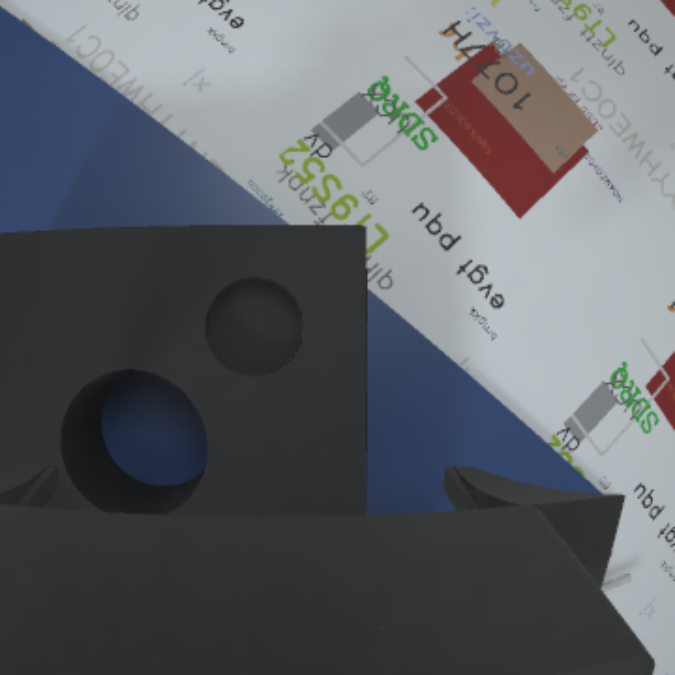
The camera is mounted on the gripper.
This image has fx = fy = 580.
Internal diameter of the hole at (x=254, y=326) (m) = 0.029
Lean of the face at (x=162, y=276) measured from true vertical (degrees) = 90
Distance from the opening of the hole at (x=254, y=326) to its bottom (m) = 0.009
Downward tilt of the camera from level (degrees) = 84
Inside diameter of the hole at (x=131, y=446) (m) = 0.047
